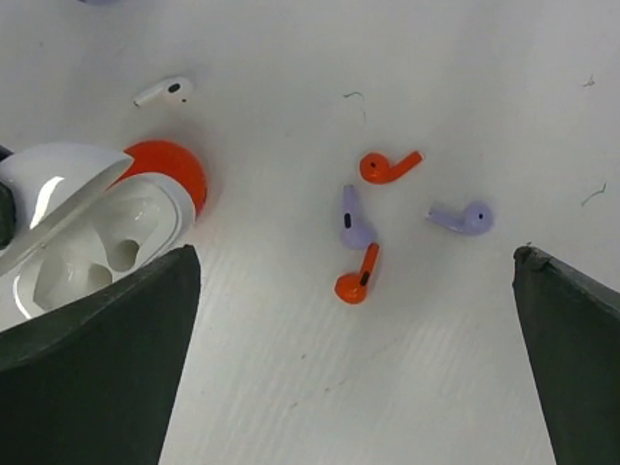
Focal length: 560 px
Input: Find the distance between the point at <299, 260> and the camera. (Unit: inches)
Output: Around 11.3 inches.
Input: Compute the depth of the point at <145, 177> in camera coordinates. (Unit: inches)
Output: The point at <145, 177> sits about 5.4 inches away.
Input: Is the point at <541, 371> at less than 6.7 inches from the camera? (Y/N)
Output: Y
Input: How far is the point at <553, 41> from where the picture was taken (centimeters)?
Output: Maybe 27.5 centimeters.
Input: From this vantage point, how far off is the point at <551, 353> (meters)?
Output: That's 0.119 meters.
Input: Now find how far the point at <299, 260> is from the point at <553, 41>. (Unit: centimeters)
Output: roughly 17.6 centimeters
